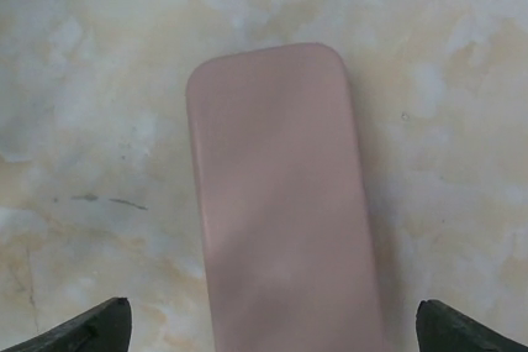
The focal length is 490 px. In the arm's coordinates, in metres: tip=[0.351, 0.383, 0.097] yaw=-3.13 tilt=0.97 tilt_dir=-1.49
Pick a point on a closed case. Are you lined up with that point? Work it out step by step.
Closed case: at (284, 236)
Where the gripper would land, going straight down: (286, 299)
Error right in the picture ≈ -0.001 m
Error up in the picture ≈ 0.025 m
Picture right, in the arm's axes = (cos(yaw), sin(yaw)) = (cos(-3.13), sin(-3.13)) = (-1.000, -0.012)
Picture up, in the arm's axes = (-sin(yaw), cos(yaw)) = (0.012, -1.000)
Move = error right * picture right + error up * picture up = -0.001 * (-1.000, -0.012) + 0.025 * (0.012, -1.000) = (0.001, -0.025) m
Target = tip + move = (0.351, 0.383) + (0.001, -0.025) = (0.352, 0.358) m
Length of the move = sqrt(0.001^2 + (-0.025)^2) = 0.025 m
Lined up (within 0.02 m)? 0.025 >= 0.02, so no
